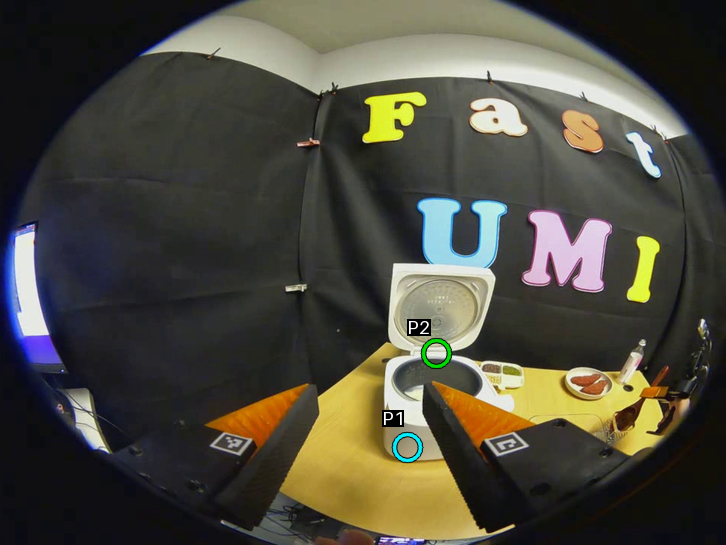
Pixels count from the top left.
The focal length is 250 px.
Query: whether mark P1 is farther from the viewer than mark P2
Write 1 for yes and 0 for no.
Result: 0
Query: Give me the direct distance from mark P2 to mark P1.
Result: Mark P2 and mark P1 sit about 30.8 centimetres from each other.
